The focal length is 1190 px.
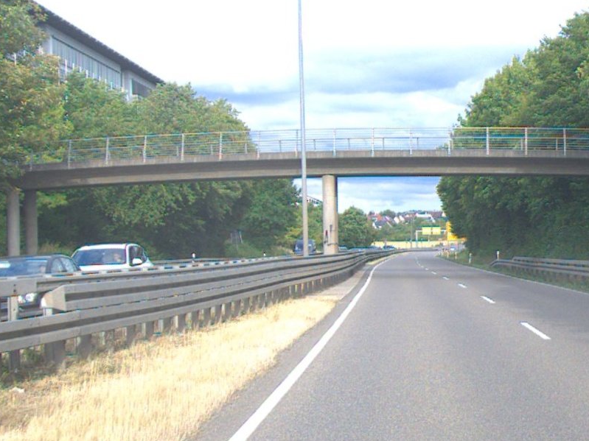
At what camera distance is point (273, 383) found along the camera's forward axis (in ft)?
43.6

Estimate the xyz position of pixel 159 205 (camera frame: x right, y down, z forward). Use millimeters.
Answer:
(-8696, -890, 79453)

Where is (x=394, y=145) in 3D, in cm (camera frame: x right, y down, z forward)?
(523, -374, 6231)

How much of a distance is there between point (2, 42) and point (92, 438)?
46.8m

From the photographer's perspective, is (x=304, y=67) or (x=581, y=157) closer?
(x=304, y=67)

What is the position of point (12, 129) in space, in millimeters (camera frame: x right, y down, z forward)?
(-11983, -3749, 53243)

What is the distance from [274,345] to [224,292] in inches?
246

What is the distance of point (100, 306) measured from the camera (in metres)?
16.1

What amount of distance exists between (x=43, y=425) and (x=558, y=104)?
5641 cm

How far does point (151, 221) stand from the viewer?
79.1 m

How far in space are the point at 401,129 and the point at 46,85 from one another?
1603cm

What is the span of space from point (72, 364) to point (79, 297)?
4.46ft

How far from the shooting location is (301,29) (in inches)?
1722

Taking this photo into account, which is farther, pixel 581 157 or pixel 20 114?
pixel 581 157

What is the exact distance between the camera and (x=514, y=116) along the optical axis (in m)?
74.8

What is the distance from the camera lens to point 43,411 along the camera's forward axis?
36.0ft

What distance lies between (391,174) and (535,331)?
1569 inches

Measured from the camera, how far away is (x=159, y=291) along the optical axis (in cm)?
1885

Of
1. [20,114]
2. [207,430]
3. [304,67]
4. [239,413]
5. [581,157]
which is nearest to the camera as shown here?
[207,430]

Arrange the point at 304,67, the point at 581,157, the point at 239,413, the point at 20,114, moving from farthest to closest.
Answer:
the point at 581,157, the point at 20,114, the point at 304,67, the point at 239,413

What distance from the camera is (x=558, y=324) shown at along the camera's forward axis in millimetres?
22505

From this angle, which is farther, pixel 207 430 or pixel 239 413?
pixel 239 413

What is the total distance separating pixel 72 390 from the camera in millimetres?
13144
